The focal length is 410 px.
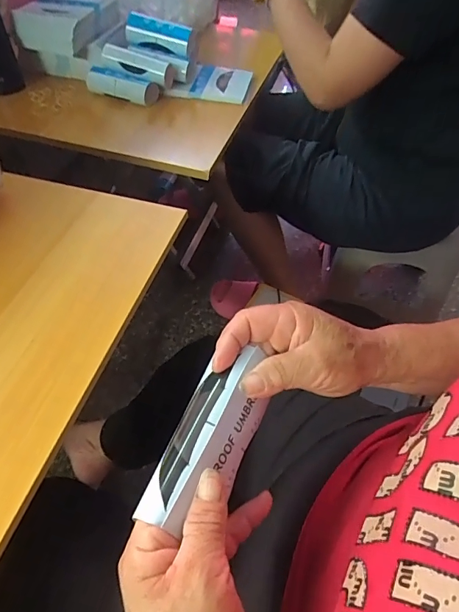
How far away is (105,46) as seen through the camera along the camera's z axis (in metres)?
0.714

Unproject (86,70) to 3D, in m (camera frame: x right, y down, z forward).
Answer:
(-0.262, -0.430, 0.749)

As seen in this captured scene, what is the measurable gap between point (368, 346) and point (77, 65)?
0.752 meters

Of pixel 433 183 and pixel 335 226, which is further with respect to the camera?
pixel 335 226

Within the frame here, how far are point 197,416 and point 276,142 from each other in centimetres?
72.1

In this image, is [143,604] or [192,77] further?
[192,77]

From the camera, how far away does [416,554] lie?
0.169m

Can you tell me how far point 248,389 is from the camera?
0.253 meters

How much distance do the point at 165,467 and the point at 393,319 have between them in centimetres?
103.7

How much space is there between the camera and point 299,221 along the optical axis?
849 millimetres

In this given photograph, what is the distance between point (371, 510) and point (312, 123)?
0.843m

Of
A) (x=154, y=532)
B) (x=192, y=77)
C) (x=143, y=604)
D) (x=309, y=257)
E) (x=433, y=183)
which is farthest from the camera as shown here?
(x=309, y=257)

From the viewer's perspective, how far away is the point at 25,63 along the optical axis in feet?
2.596

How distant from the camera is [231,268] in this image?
4.463 ft

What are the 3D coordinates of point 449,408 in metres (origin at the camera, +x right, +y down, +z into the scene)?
(0.122, 0.057, 0.227)

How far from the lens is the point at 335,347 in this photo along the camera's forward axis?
259 millimetres

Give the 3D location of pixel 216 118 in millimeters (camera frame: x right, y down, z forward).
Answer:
(-25, -365, 799)

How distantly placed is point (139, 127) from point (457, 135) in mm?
569

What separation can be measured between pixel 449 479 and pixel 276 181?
0.709m

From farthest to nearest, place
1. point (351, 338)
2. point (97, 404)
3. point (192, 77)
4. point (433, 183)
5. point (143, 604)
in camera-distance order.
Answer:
point (97, 404)
point (192, 77)
point (433, 183)
point (351, 338)
point (143, 604)

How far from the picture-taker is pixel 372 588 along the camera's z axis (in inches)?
6.95

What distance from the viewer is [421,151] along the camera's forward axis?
687 millimetres

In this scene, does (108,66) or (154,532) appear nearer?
(154,532)
